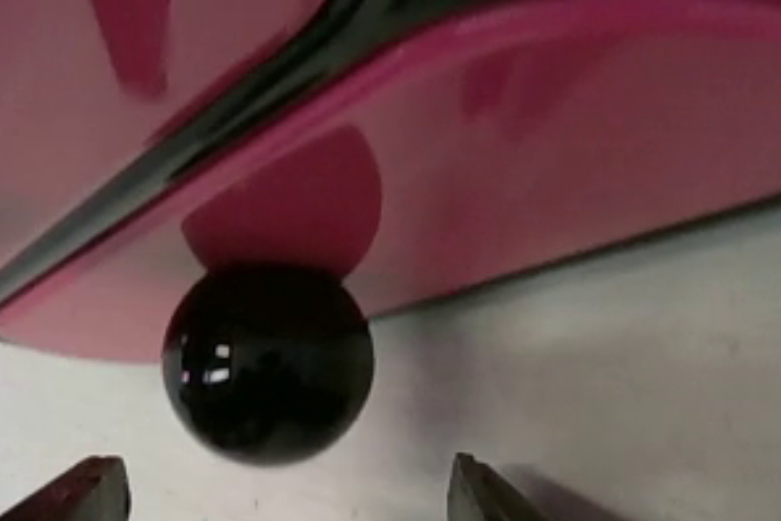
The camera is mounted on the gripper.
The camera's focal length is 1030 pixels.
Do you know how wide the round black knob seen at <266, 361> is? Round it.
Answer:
about 3 cm
